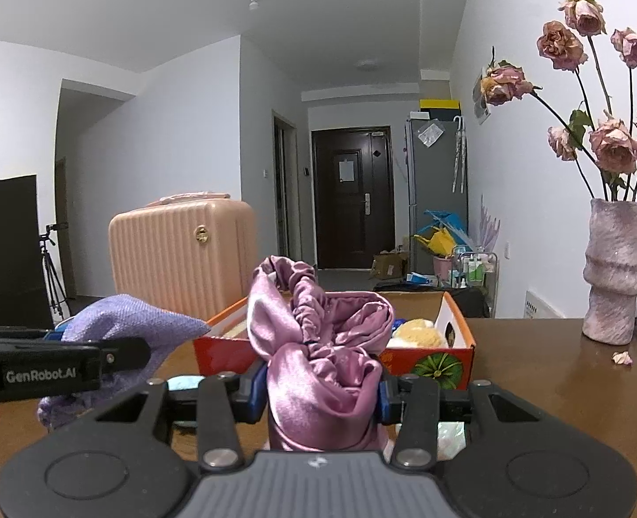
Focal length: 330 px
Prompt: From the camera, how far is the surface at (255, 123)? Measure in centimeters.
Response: 299.0cm.

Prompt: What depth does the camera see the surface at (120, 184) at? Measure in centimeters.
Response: 308.7cm.

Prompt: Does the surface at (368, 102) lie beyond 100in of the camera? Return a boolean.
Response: True

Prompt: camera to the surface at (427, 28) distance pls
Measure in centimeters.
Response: 227.1cm.

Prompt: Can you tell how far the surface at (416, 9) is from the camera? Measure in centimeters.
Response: 209.3cm.

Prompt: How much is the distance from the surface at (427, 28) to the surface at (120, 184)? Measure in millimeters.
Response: 3435mm.

